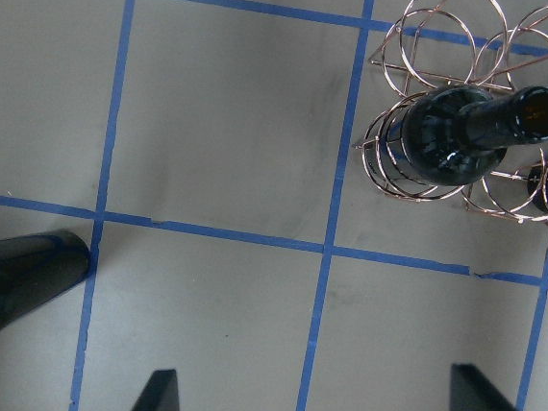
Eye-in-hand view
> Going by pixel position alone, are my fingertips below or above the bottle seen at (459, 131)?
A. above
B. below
B.
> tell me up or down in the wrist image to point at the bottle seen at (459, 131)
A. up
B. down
A.
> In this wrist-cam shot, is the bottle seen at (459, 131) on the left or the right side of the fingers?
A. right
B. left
A.
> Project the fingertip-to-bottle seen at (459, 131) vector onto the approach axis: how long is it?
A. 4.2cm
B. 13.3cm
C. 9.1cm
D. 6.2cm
B.
